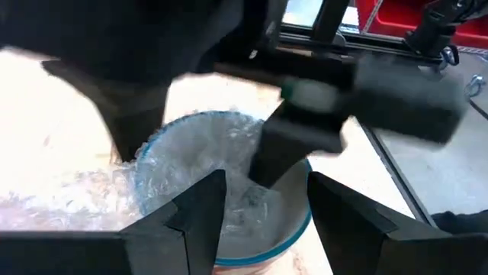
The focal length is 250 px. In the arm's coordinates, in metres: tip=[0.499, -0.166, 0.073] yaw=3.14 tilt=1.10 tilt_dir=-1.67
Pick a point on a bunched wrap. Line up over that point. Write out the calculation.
Bunched wrap: pixel (237, 183)
Spot straight below the gripper: (268, 183)
Offset right in the image ≈ -0.013 m
Offset up in the image ≈ 0.003 m
Image right, in the arm's axes = (cos(yaw), sin(yaw)) = (cos(3.14), sin(3.14)) = (-1.000, 0.002)
Image up, in the arm's axes = (-sin(yaw), cos(yaw)) = (-0.002, -1.000)
Move = offset right × image right + offset up × image up = -0.013 × (-1.000, 0.002) + 0.003 × (-0.002, -1.000) = (0.013, -0.003) m
Target = tip + move = (0.499, -0.166) + (0.013, -0.003) = (0.512, -0.169) m
Length of the move = √(0.013² + (-0.003)²) = 0.013 m
Lined up before moving (within 0.02 m)? 0.013 < 0.02, so yes
